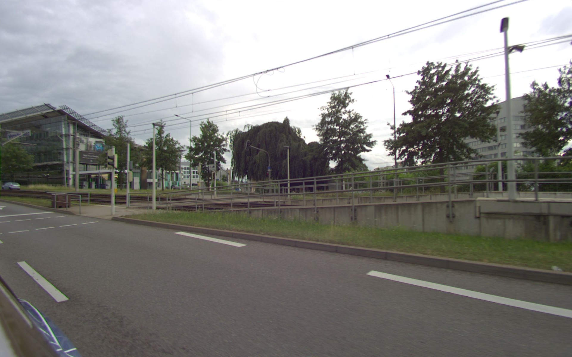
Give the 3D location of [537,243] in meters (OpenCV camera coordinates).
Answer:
(4.72, 1.19, 5.47)

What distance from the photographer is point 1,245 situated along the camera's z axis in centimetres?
743

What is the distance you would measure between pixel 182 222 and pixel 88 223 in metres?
4.43

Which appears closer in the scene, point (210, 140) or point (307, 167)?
point (307, 167)

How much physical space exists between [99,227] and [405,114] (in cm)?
2713

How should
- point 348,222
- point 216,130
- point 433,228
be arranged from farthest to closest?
point 216,130 → point 348,222 → point 433,228

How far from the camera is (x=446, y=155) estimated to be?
1214 inches

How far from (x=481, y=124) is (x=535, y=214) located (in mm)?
23427

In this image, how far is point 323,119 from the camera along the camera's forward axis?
31952mm

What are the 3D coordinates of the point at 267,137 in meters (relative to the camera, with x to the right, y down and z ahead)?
(-1.91, -5.21, 39.69)

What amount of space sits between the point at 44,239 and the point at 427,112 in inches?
1135

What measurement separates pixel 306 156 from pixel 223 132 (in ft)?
44.7

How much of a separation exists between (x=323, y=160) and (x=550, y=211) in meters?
28.3

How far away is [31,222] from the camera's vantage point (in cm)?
1231

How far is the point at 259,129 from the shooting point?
4160 centimetres

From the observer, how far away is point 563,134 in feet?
72.5

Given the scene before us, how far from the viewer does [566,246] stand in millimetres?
5197

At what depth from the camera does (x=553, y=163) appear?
2922 centimetres

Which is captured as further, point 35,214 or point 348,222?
point 35,214

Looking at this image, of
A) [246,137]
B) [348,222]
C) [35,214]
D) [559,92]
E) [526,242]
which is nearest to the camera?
[526,242]

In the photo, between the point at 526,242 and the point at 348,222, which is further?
the point at 348,222

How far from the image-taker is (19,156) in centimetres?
6753

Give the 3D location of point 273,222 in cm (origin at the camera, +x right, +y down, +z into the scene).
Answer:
(-25, 134, 920)
